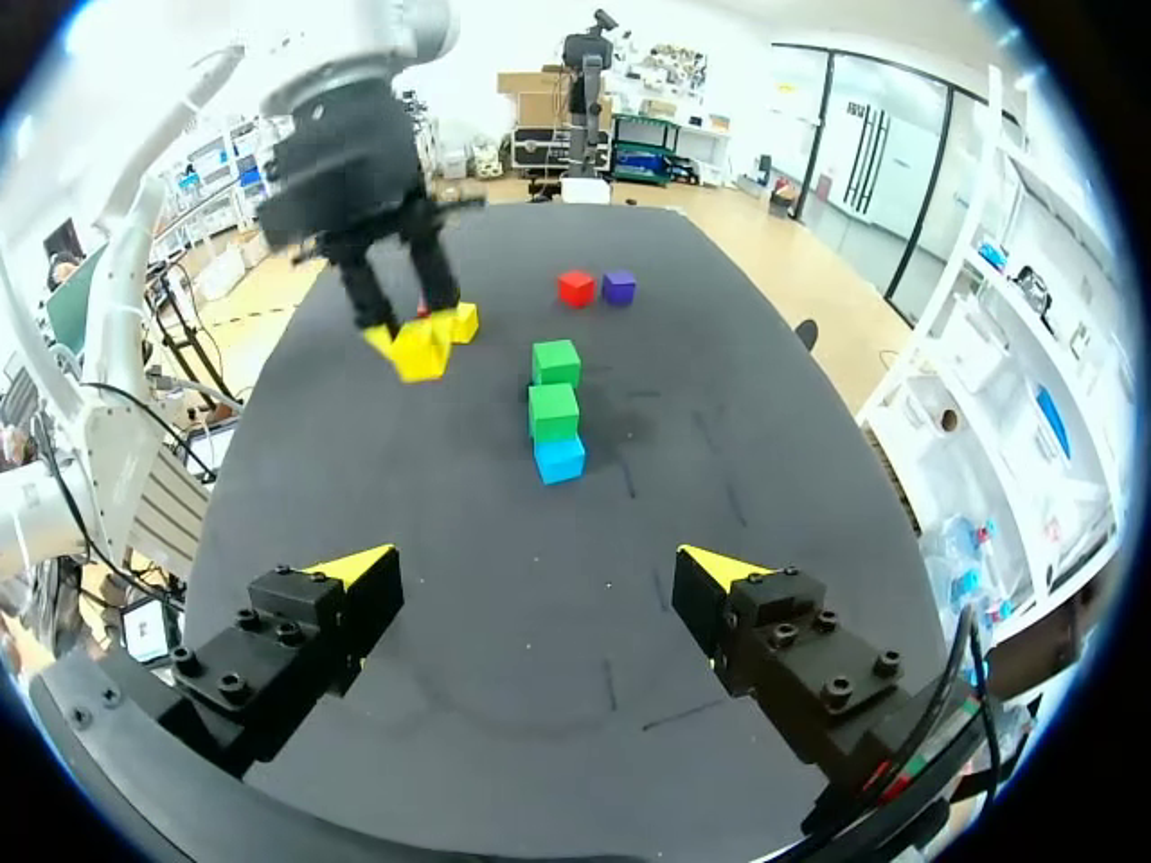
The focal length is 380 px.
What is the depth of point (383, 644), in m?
0.20
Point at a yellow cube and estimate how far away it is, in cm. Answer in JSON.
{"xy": [464, 328], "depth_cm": 37.0}
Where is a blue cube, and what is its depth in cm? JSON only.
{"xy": [562, 459], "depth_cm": 26.4}
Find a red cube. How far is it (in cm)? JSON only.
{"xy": [578, 286], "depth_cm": 41.0}
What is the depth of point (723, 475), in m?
0.29
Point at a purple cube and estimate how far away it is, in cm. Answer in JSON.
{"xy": [617, 283], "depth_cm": 42.0}
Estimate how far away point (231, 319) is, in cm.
175.3
